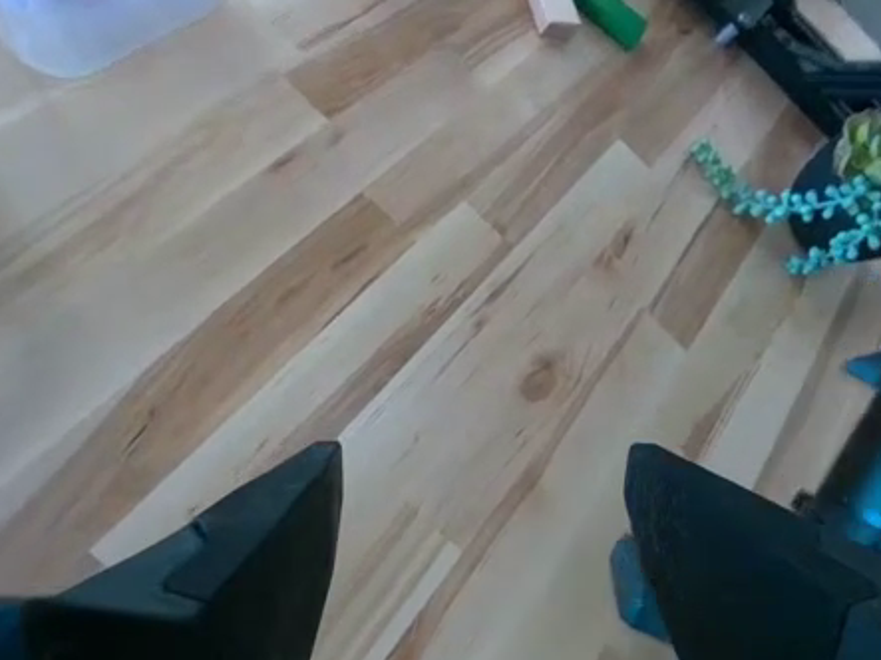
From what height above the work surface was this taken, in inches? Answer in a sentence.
The camera is at 12.5 inches.
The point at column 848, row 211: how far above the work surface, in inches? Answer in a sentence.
It's 2.3 inches up.
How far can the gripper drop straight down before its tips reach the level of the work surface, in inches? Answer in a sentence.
The drop is 8.7 inches.
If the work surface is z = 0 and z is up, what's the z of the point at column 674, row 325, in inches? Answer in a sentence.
Its height is 0.0 inches.
